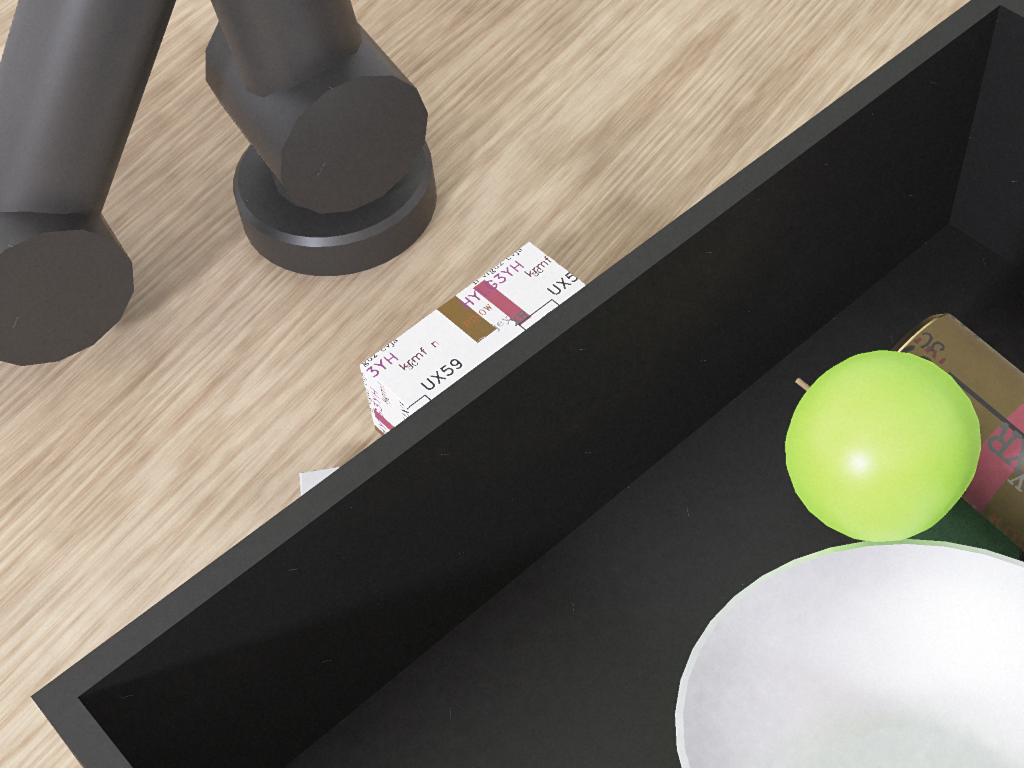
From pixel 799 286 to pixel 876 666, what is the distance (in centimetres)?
25.2

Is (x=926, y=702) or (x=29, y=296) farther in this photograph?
(x=29, y=296)

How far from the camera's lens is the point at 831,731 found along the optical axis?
2.083 feet

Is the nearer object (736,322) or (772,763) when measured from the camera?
(772,763)

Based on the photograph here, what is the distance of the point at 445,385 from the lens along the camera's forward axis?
0.800 metres

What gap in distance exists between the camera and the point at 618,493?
82.2 centimetres

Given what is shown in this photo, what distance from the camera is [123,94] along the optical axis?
30.87 inches

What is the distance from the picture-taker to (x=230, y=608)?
623 mm

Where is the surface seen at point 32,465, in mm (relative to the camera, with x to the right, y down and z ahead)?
(-276, 47, 866)

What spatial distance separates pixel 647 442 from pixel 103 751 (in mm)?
348

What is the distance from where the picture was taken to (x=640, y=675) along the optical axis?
0.756 metres

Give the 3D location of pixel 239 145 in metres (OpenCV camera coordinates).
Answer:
(-0.184, -0.161, 1.016)

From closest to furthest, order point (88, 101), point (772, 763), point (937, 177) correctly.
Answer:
point (772, 763) < point (88, 101) < point (937, 177)

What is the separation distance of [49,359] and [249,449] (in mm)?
125

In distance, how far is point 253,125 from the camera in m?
0.868

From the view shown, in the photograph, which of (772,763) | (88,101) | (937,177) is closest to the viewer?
(772,763)

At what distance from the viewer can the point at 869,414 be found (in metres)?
0.610

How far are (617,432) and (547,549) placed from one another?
7.7 cm

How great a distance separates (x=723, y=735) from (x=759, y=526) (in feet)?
0.690

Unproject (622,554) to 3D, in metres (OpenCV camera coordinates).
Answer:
(0.059, 0.091, 0.799)

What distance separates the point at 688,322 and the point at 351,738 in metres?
0.267

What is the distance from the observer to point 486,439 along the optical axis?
687 mm

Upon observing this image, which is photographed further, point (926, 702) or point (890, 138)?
point (890, 138)
